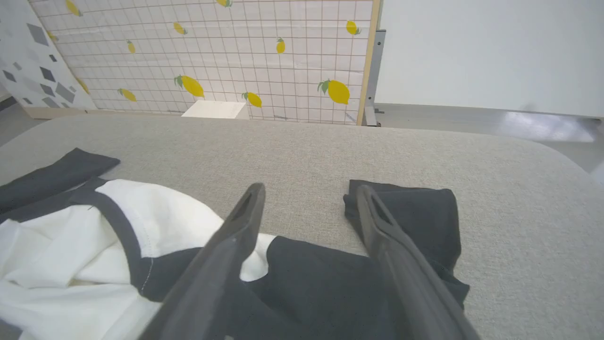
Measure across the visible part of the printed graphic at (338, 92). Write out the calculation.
True size: about 11.0 cm
Opposite edges: (322, 81), (348, 99)
Size in the image = sqrt((348 - 322)^2 + (99 - 81)^2) = 32 px
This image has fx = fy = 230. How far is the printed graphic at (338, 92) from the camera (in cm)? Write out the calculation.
Distance = focal length * true size / size in the image = 230 * 11.0 / 32 = 79.1 cm
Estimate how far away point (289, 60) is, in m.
0.763
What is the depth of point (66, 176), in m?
0.291
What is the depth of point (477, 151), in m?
0.342
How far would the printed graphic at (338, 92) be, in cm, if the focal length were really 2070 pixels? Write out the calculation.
Distance = focal length * true size / size in the image = 2070 * 11.0 / 32 = 711.6 cm
